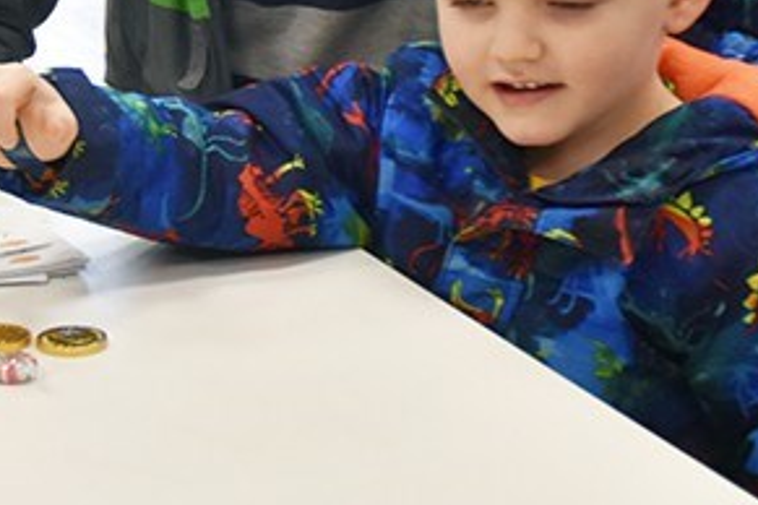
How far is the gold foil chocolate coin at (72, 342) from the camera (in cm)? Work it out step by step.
Edge pixels: (35, 341), (108, 341)
Physical size ≈ 3.8 cm
Apparent size = 108 − 35 = 73 px
Focal length ≈ 2390 px
Distance = focal length × physical size / apparent size = 2390 × 3.8 / 73 = 124.4 cm
